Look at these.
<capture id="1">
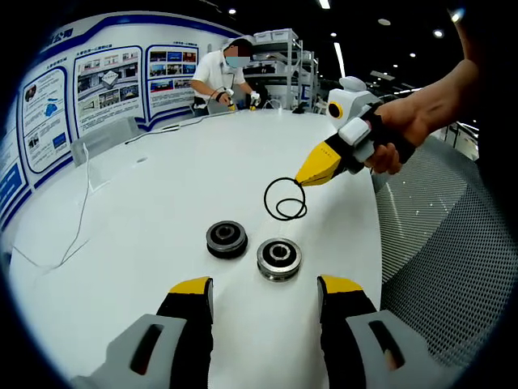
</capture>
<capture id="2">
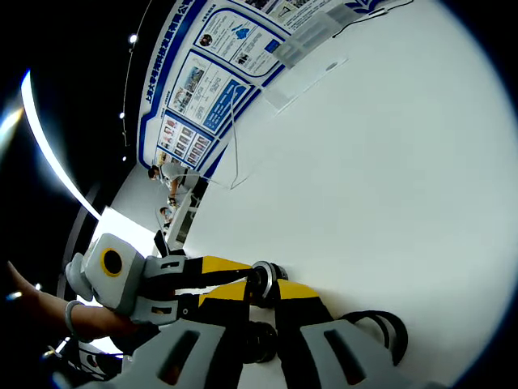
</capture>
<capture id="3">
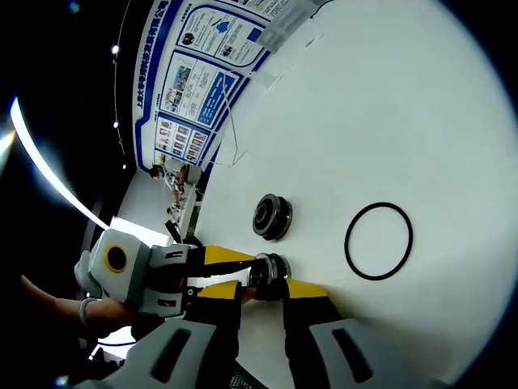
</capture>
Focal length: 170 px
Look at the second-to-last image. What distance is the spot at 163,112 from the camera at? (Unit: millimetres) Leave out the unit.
2391

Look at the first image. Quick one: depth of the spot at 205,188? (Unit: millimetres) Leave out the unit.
278

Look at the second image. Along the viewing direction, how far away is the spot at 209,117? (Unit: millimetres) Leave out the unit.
2387

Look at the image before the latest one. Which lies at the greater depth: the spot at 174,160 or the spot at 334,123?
spot at 174,160

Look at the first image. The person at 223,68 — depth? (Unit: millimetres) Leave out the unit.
1228

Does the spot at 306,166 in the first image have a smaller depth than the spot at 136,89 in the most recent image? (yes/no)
Yes.

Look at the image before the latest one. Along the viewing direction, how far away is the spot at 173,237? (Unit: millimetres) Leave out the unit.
1730

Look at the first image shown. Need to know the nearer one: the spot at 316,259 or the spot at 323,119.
spot at 316,259

